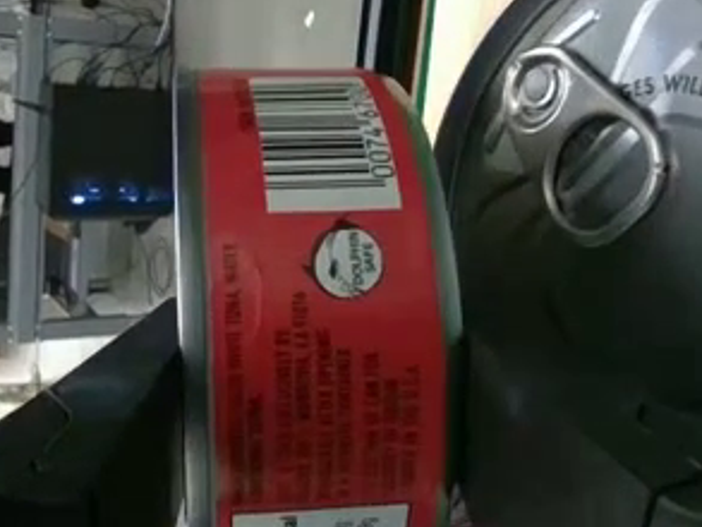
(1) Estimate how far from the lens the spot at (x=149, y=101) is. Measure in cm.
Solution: It's 263.8 cm away.
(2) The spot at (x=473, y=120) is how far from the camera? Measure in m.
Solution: Around 0.131 m.
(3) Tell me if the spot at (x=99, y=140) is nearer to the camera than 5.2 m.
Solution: Yes.
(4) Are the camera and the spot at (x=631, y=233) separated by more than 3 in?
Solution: Yes.
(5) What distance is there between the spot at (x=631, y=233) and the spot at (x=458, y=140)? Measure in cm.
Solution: Straight line: 3.6 cm.
